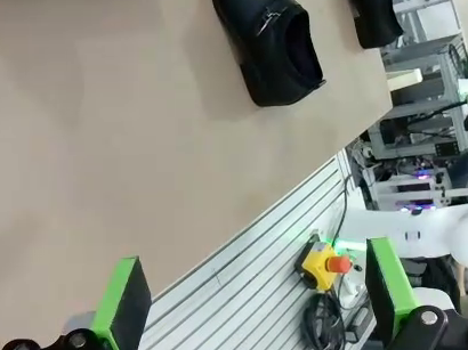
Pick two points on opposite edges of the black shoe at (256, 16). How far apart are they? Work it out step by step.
Real size ≈ 10.1 cm
Edges: (227, 29), (295, 1)
Apparent size = √((295 - 227)² + (29 - 1)²) = 74 px
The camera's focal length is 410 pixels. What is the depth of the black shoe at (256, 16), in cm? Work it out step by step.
Depth = focal length × real size / apparent size = 410 × 10.1 / 74 = 56.0 cm
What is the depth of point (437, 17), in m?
3.35
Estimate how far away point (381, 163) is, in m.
2.82
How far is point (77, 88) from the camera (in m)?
0.39
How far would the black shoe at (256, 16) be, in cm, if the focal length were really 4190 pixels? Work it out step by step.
Depth = focal length × real size / apparent size = 4190 × 10.1 / 74 = 571.9 cm
